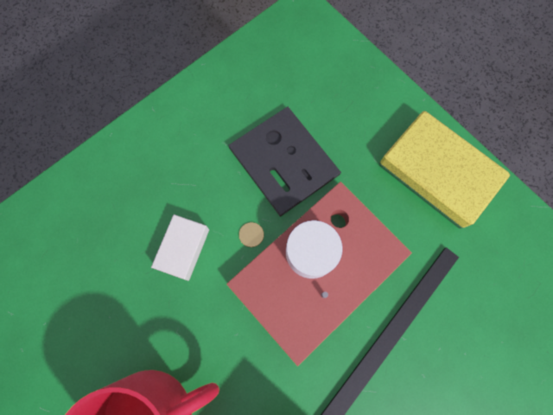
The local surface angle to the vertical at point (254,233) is 90 deg.
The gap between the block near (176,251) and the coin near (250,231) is 0.031 metres.
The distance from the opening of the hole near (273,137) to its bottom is 0.006 metres.
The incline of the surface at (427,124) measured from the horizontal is 0 deg.
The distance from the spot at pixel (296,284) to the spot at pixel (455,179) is 0.190 metres.
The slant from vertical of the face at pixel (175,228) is 90 deg.
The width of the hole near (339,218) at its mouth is 0.019 metres.
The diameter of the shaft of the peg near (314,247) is 0.049 metres.
